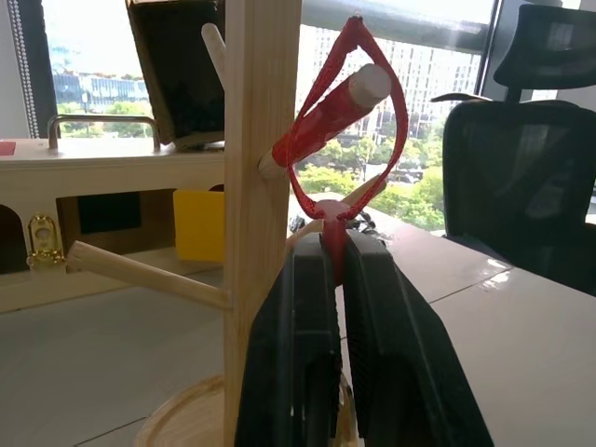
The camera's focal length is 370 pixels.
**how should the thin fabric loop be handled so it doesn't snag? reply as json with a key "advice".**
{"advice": "grip it gently at the bottom, keep the loop open, and move it slowly along the peg without yanking"}

**What's the camera depth reading for the peg branch at column 320, row 116 (centimeters)?**
10.7cm

**Along the viewing direction, how far away is pixel column 41, row 208 (centimeters)?**
30.1cm

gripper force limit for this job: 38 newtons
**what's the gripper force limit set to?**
the gripper force limit is 38 newtons.

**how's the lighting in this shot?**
it's backlit, with bright windows behind and the gripper looking quite dark.

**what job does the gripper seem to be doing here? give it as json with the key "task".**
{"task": "hanging a red loop on a wooden peg stand or taking it off"}

